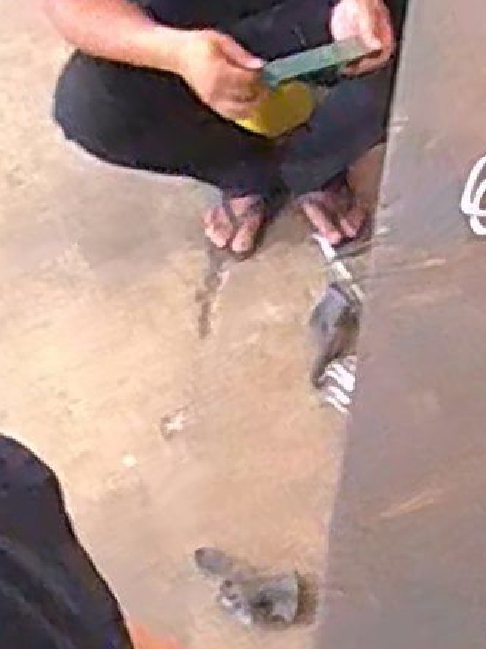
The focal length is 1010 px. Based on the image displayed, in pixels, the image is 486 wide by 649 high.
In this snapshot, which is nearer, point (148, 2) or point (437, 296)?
point (437, 296)

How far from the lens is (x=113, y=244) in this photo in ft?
6.21

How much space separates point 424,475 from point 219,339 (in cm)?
122.4

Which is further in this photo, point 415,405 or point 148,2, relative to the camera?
point 148,2

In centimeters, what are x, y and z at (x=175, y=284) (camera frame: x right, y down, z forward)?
(-12.1, -6.9, 186.8)

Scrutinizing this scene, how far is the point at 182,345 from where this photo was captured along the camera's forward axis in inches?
73.26

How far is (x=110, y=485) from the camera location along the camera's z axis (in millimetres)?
1607

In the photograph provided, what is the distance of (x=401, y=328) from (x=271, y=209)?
45.33 inches

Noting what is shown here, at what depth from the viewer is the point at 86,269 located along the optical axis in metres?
1.91

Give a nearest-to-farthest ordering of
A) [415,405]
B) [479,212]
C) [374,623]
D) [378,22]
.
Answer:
[374,623] < [415,405] < [479,212] < [378,22]

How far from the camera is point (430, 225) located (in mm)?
732

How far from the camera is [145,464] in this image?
1624 millimetres

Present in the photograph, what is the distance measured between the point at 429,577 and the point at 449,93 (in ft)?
1.28

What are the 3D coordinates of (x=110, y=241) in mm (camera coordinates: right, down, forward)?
(-240, -147, 1894)

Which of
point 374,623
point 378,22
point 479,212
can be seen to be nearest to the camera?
point 374,623

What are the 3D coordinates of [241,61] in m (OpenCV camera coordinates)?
(0.000, -0.359, 1.456)

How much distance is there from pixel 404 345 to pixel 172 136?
1191 mm

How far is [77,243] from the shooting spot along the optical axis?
1.91m

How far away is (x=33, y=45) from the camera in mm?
2175

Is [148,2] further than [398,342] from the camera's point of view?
Yes

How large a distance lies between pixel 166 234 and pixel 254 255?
165 millimetres

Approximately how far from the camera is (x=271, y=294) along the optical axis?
5.937 feet

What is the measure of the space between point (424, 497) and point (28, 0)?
6.132ft
